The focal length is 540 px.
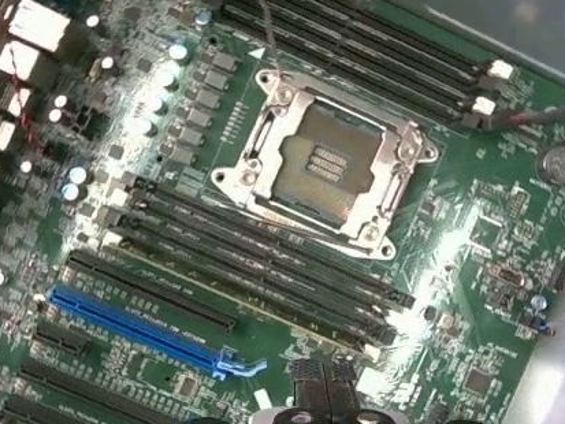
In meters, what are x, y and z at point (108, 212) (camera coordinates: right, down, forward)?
(-0.083, 0.000, 0.257)

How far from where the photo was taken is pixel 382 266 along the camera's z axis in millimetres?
282

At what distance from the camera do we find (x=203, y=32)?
276 mm

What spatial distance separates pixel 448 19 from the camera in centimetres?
27.4

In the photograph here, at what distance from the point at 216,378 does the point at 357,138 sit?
14.4cm

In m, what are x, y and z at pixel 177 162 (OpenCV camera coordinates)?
(-0.054, -0.026, 0.277)

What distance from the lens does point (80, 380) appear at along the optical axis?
0.902 feet

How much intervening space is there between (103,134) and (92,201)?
35 millimetres

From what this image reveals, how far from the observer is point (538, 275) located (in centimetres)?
28.6

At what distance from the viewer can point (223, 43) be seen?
27.7 cm

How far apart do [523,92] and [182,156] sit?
182 millimetres

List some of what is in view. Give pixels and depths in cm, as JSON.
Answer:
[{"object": "glossy green motherboard", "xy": [260, 220], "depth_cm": 27.5}]

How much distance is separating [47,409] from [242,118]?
0.592 ft

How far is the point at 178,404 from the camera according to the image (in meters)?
0.280

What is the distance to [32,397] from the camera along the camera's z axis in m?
0.277
